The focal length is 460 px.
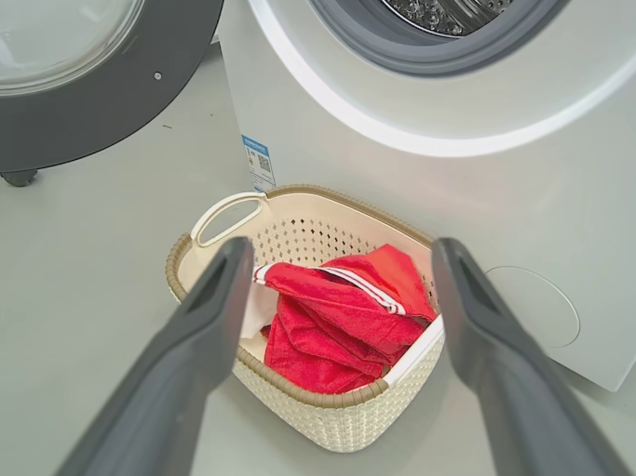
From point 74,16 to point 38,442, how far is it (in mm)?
434

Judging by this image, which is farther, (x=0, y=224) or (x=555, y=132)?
(x=0, y=224)

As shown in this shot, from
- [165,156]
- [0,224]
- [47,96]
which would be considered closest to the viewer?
[47,96]

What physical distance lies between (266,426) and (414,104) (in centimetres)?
36.5

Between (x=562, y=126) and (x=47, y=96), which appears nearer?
(x=562, y=126)

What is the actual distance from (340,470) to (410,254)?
0.229 metres

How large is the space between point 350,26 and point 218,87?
2.791 feet

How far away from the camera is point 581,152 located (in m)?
0.350

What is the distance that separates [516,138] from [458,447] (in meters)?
0.301

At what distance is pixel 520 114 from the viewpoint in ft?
1.261

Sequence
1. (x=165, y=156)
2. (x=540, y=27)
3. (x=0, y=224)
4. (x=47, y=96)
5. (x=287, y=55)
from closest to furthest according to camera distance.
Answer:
1. (x=540, y=27)
2. (x=47, y=96)
3. (x=287, y=55)
4. (x=0, y=224)
5. (x=165, y=156)

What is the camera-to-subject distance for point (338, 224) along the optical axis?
0.545 m

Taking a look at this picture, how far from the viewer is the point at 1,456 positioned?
47.1cm

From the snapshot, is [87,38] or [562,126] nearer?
[562,126]

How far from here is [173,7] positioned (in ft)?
1.530

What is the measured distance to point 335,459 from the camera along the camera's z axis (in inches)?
17.55

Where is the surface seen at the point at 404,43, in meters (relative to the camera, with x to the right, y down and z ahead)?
(0.082, -0.184, 0.434)

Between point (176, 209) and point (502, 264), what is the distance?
22.28 inches

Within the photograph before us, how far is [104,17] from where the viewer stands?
1.409 ft

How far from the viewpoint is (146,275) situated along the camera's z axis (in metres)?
0.680

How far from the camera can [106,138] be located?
0.486 metres

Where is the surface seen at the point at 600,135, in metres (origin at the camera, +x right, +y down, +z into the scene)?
(0.209, -0.076, 0.335)

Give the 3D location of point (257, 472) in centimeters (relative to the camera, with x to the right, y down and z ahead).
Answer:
(-6.0, 23.2, 44.2)
